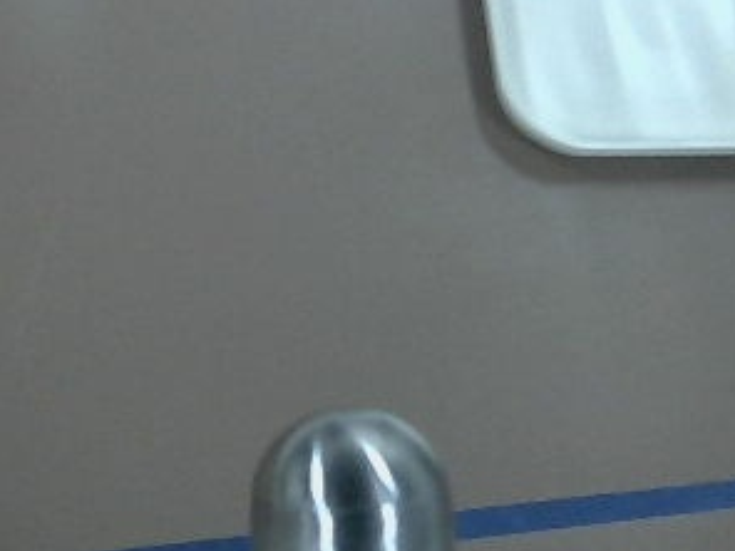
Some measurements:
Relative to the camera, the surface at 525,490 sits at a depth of 0.416 m.
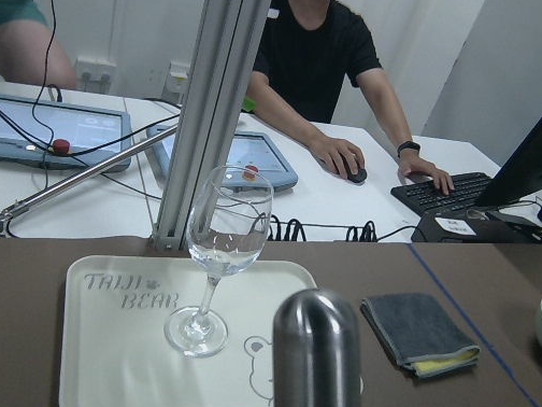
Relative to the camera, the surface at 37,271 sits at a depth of 0.568 m.
